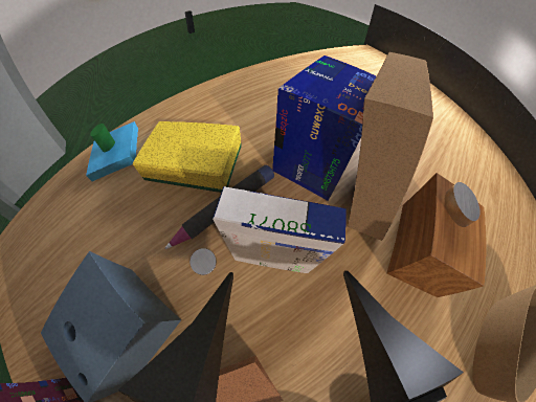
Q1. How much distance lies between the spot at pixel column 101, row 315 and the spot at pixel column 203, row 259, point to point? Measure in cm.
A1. 10.2 centimeters.

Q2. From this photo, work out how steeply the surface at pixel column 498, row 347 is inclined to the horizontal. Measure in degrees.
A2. 86°.

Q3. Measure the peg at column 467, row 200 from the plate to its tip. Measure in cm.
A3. 1.3 centimeters.

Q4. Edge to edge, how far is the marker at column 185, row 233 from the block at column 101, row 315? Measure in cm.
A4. 4.1 centimeters.

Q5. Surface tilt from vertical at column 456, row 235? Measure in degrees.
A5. 90°.

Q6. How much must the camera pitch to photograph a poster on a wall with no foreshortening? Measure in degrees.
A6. 61°.

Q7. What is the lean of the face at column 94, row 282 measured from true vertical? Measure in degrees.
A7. 90°.

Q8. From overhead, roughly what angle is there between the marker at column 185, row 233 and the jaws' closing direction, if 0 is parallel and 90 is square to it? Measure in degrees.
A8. 43°.

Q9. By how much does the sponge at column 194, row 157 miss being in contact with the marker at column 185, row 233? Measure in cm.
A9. 0.5 centimeters.

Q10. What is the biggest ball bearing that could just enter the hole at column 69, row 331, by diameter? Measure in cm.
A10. 1.6 centimeters.

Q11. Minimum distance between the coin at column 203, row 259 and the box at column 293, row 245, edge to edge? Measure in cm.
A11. 1.7 centimeters.

